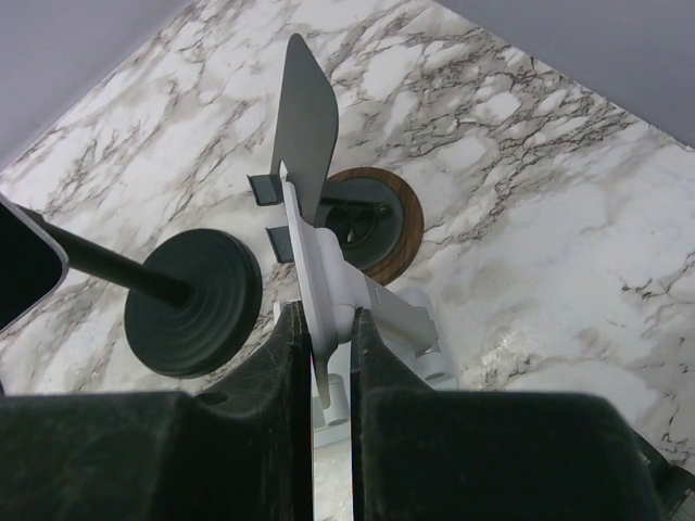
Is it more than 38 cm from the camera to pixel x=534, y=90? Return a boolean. false
